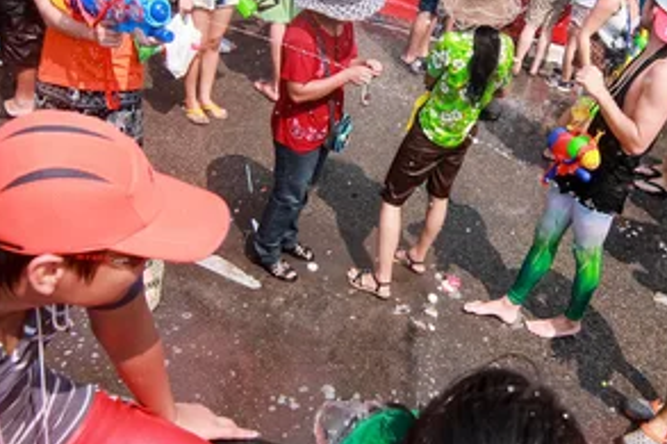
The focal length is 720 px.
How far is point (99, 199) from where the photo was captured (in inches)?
54.7

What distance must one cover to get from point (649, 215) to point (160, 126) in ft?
12.4

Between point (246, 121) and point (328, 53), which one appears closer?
point (328, 53)

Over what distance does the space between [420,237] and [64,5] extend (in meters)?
2.28

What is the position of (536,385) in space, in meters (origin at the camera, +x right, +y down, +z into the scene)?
(0.36, 0.29, 1.28)

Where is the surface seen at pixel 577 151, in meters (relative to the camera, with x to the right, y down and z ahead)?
(1.19, -0.34, 3.40)

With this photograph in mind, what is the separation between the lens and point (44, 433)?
1.86 metres

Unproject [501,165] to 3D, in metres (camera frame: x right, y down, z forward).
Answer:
(1.36, -0.46, 5.67)

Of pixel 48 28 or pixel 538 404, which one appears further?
pixel 48 28

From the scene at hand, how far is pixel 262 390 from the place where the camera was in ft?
11.3

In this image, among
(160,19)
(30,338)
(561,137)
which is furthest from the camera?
(561,137)

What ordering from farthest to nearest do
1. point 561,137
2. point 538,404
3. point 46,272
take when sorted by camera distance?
point 561,137, point 46,272, point 538,404

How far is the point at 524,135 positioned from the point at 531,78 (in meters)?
1.34

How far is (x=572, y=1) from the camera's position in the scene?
6677 mm

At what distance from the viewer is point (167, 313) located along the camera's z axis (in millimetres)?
3728

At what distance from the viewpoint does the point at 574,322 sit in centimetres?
412

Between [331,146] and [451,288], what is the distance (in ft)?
4.02

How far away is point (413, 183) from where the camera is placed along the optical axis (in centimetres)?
373

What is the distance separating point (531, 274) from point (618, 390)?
790 millimetres

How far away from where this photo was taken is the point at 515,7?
11.5 feet

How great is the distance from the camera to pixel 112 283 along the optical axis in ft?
4.98

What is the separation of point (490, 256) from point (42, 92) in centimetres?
281

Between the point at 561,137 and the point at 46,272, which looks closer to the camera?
the point at 46,272
